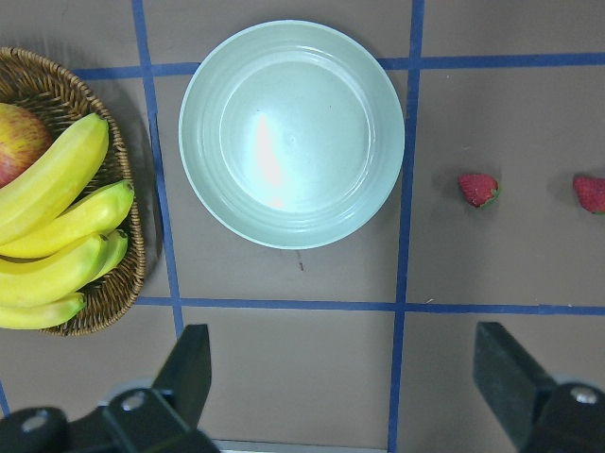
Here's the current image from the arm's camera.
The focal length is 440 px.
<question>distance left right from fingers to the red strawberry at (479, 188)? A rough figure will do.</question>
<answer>right: 5in</answer>
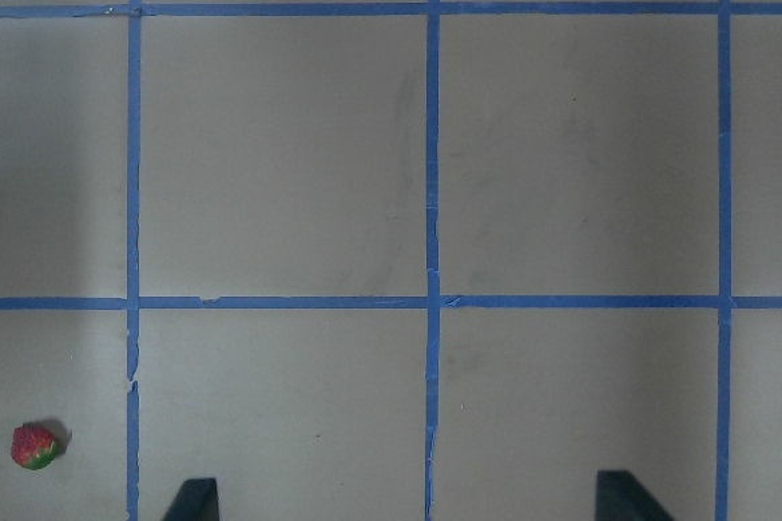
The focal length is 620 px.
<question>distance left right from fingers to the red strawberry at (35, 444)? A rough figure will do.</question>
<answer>left: 11in</answer>
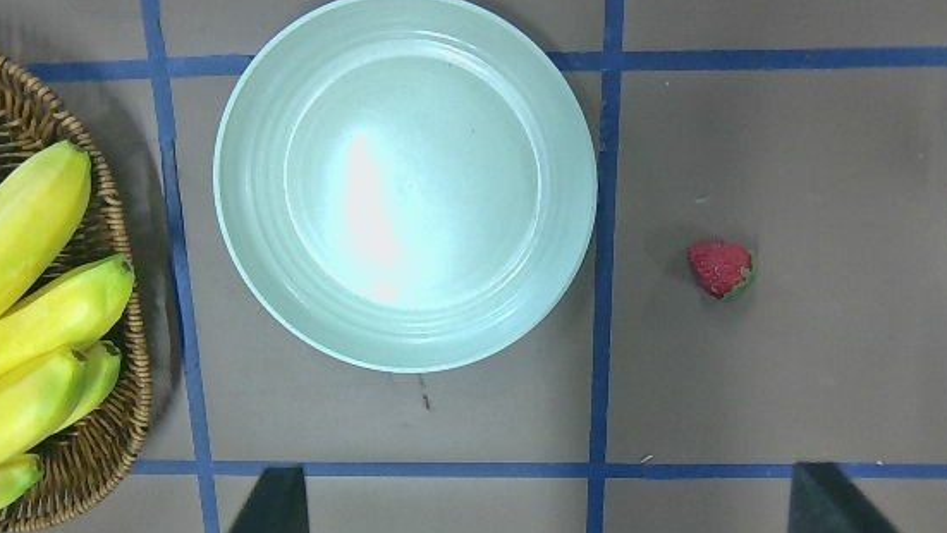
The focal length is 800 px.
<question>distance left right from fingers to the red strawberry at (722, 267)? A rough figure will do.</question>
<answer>right: 4in</answer>
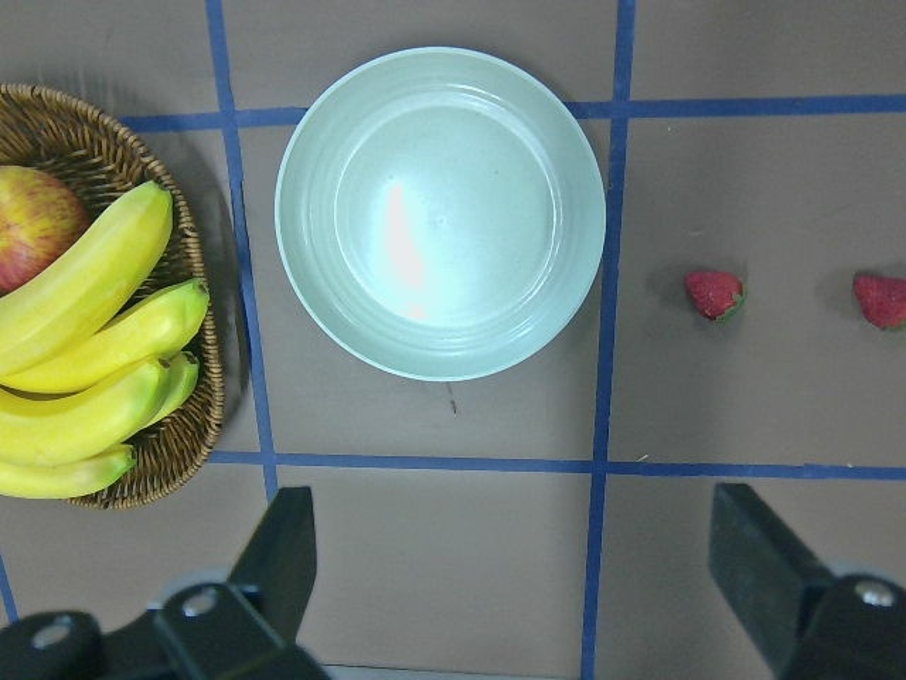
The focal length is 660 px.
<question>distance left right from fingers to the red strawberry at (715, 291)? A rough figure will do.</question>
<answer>right: 5in</answer>
